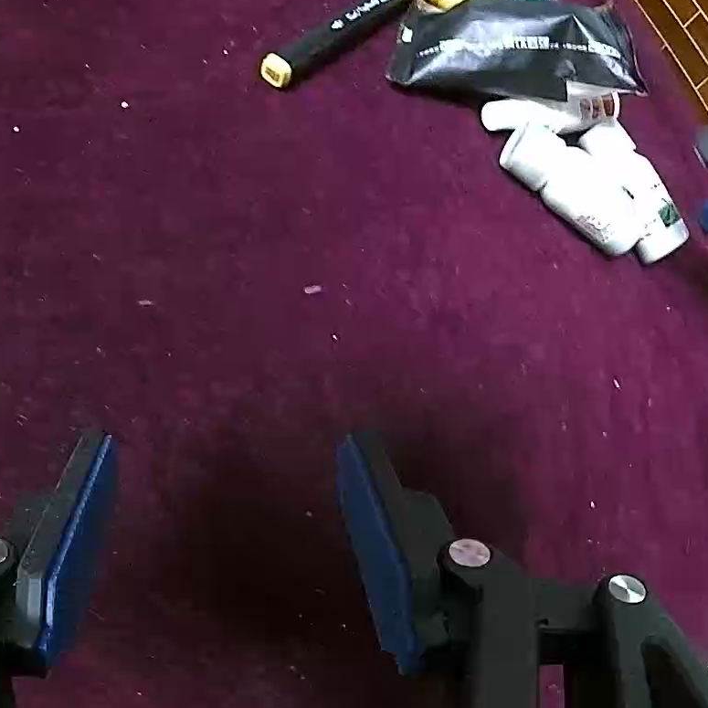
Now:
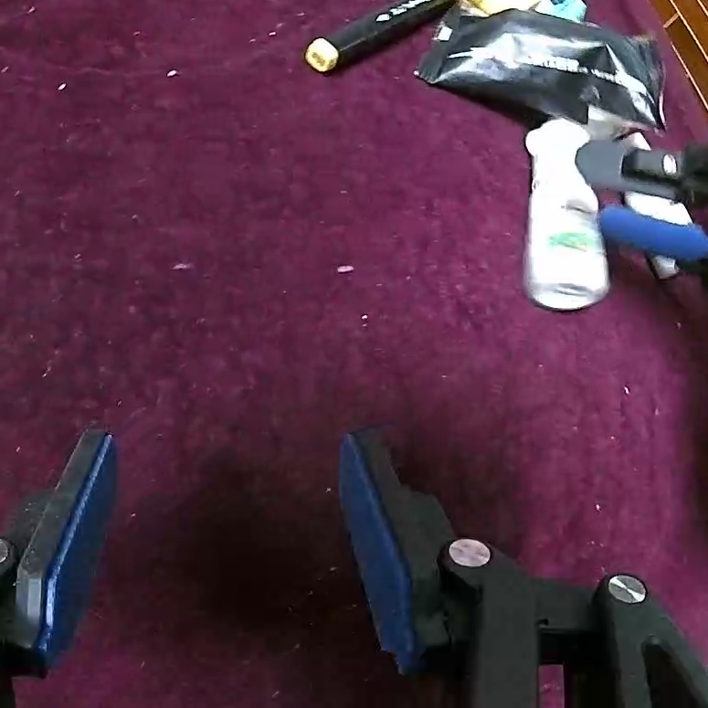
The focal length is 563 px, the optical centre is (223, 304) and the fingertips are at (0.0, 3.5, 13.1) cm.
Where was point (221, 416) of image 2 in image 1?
[198, 449]
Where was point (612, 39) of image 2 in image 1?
[578, 11]
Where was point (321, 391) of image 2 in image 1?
[298, 415]
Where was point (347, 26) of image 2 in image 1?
[303, 37]
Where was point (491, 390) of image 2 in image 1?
[474, 397]
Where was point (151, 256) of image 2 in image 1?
[116, 295]
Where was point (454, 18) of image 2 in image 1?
[412, 18]
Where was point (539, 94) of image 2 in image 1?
[512, 80]
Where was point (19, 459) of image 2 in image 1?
[1, 506]
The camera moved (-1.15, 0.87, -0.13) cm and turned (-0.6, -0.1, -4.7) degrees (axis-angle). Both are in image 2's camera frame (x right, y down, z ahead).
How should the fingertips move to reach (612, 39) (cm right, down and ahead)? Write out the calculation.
Same point in image 1: (578, 11)
Lens distortion: too large to triangulate
Depth by eye ≈ 20.5 cm
Right of the camera ≈ 19.2 cm
Down from the camera ≈ -13.0 cm
Offset = (right, down, depth) - fingertips = (19.2, -13.0, 20.5) - (0.0, 3.5, 13.1) = (19.2, -16.5, 7.4) cm
Between the fingers? no
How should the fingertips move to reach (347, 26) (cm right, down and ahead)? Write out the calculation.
Same point in image 1: (303, 37)
Lens distortion: too large to triangulate
Depth by eye ≈ 23.4 cm
Right of the camera ≈ 5.8 cm
Down from the camera ≈ -12.9 cm
Offset = (right, down, depth) - fingertips = (5.8, -12.9, 23.4) - (0.0, 3.5, 13.1) = (5.8, -16.4, 10.3) cm
Between the fingers? no
